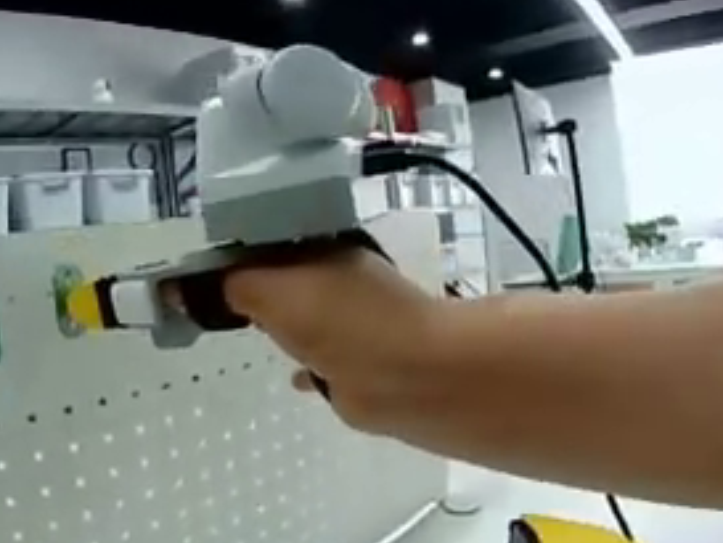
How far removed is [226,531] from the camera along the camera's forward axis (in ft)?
1.357

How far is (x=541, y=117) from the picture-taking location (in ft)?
7.423

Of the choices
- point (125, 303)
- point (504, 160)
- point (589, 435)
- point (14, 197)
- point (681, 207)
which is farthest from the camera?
point (504, 160)

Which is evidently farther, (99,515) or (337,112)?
(99,515)

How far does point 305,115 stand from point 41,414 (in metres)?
0.250

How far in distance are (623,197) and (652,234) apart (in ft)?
6.965

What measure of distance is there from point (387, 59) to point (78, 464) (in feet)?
16.964

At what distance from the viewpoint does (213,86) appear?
2985 millimetres

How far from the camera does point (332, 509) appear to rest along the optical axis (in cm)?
51.8

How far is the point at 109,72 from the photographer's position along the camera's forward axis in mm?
2840

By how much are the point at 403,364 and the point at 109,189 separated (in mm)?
2309

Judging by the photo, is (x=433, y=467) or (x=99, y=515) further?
(x=433, y=467)

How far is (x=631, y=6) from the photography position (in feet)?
14.466

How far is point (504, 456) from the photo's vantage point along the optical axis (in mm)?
187

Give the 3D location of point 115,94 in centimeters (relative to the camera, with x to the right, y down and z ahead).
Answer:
(-136.2, -103.0, 285.7)

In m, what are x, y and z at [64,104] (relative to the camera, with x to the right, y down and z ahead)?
(-1.233, -0.730, 2.073)

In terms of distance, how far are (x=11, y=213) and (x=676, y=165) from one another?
19.422 feet

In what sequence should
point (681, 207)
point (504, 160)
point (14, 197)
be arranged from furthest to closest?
1. point (504, 160)
2. point (681, 207)
3. point (14, 197)

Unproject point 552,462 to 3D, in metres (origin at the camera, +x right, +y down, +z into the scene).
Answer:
(0.069, 0.064, 0.179)

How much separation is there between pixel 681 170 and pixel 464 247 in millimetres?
2644

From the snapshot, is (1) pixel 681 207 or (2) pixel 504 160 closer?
(1) pixel 681 207

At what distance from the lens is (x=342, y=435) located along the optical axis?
529 millimetres

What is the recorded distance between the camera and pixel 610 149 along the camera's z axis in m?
5.676
